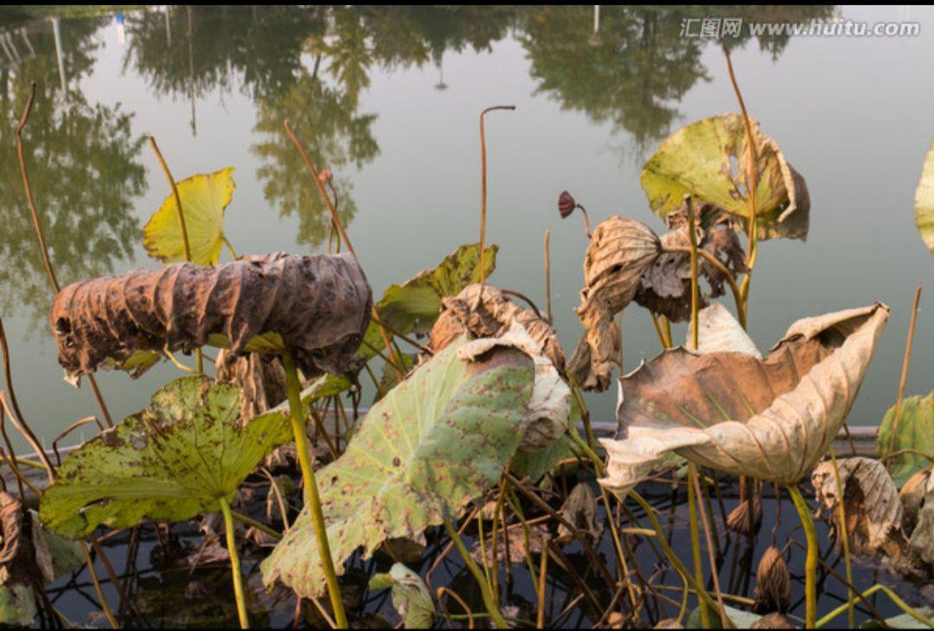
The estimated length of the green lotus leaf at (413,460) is 0.40 m.
